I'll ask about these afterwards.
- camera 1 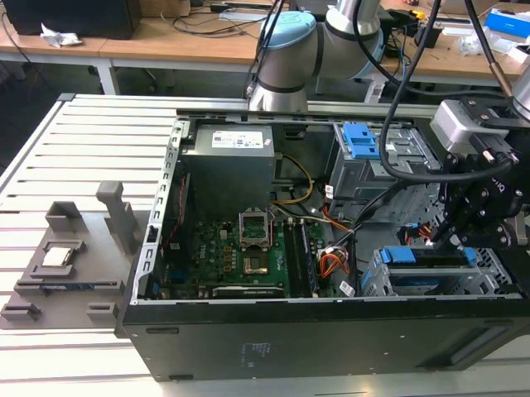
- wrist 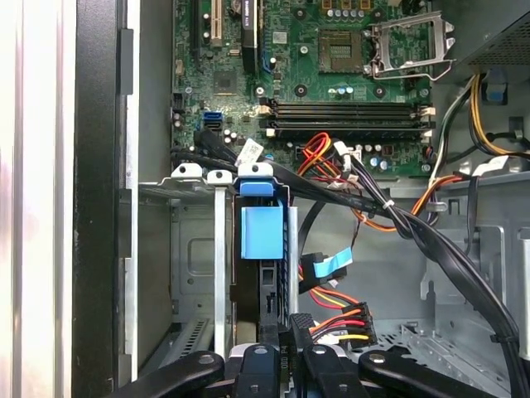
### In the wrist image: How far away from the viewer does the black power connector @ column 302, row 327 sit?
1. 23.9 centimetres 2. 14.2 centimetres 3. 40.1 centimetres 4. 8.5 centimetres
2

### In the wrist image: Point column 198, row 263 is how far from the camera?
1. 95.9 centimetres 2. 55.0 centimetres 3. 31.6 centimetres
3

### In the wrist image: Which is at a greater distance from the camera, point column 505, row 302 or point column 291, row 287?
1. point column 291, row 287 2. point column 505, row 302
2

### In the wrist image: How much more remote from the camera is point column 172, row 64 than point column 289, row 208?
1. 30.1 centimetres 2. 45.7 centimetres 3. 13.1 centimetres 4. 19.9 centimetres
3

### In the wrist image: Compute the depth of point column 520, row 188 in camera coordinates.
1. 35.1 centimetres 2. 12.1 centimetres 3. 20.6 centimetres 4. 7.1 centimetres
3

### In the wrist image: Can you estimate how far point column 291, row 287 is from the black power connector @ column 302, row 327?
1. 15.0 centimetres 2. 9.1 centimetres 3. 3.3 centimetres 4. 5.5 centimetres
3

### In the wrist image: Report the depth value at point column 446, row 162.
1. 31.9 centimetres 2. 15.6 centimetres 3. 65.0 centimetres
1

